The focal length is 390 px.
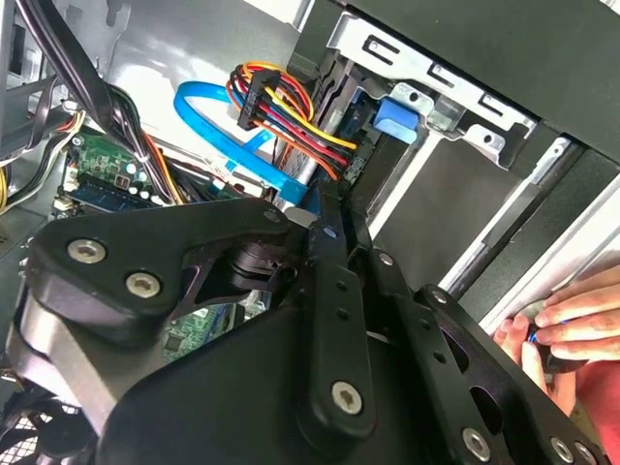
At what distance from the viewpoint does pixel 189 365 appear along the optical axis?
0.209ft

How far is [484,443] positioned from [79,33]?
265mm

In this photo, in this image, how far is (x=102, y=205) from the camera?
28.8 centimetres

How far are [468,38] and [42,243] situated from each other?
128 mm

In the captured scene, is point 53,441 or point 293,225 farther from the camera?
point 53,441

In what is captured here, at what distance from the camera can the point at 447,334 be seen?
108 millimetres

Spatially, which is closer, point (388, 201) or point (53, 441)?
point (388, 201)

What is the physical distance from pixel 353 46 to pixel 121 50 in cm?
22.1

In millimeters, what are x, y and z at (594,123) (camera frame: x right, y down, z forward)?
(102, -38, 135)

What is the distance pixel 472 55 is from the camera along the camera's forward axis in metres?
0.124

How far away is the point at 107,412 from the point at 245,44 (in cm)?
26.9

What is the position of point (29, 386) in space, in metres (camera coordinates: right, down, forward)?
(-0.251, 0.140, 0.343)

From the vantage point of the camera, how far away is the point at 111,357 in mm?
64

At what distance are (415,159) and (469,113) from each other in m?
0.027

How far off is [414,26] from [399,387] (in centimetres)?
10.5

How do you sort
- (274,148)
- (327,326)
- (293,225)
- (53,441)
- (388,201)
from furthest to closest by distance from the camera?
(53,441), (274,148), (388,201), (293,225), (327,326)

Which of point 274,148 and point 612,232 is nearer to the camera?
point 274,148

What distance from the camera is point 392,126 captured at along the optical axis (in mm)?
147

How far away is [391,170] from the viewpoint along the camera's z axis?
0.164 meters

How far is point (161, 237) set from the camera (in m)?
0.082

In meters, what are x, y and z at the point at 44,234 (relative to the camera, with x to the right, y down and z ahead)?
(-0.047, 0.001, 0.067)

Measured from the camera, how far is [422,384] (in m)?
0.075

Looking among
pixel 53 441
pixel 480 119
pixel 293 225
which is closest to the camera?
pixel 293 225
